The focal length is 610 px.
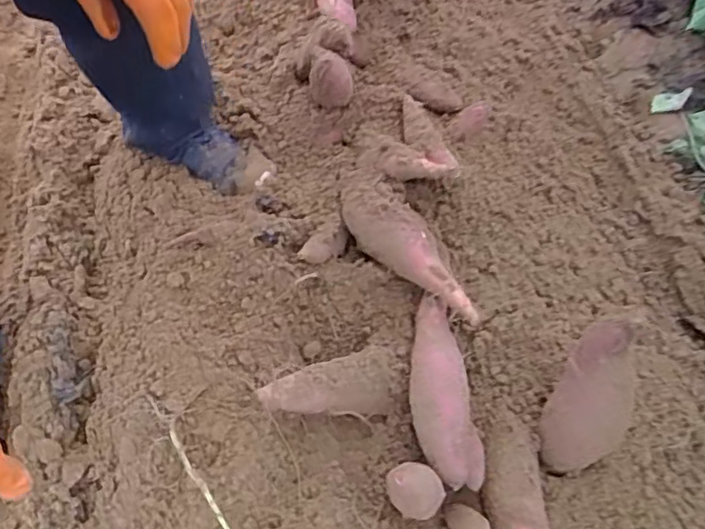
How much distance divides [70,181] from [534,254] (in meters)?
0.64

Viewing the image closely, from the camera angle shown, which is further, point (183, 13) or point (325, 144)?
point (325, 144)

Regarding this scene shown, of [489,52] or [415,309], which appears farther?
[489,52]

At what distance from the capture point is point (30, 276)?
747 mm

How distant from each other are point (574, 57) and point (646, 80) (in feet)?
0.43

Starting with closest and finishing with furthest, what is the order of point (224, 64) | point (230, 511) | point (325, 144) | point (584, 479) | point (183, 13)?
point (183, 13) → point (230, 511) → point (584, 479) → point (325, 144) → point (224, 64)

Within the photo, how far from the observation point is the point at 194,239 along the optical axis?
2.395ft

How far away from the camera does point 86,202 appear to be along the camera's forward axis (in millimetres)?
837

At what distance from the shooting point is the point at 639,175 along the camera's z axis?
1.01 metres

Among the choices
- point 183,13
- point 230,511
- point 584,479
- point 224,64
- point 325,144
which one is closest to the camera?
point 183,13

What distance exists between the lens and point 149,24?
476mm

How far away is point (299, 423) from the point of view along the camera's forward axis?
650 mm

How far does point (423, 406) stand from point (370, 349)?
0.284 ft

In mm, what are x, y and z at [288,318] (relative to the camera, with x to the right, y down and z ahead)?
(-76, 63, 706)

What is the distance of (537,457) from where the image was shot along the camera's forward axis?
64.8 cm

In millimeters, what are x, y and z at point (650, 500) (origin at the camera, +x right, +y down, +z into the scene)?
(310, 250, 681)

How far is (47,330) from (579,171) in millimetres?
789

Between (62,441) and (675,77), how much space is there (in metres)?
1.12

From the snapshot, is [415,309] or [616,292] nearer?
[415,309]

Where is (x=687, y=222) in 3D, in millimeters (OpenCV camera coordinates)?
(473, -58, 952)

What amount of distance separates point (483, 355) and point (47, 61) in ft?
2.71

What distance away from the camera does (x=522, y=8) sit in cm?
115.7

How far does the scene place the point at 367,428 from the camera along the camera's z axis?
2.172ft
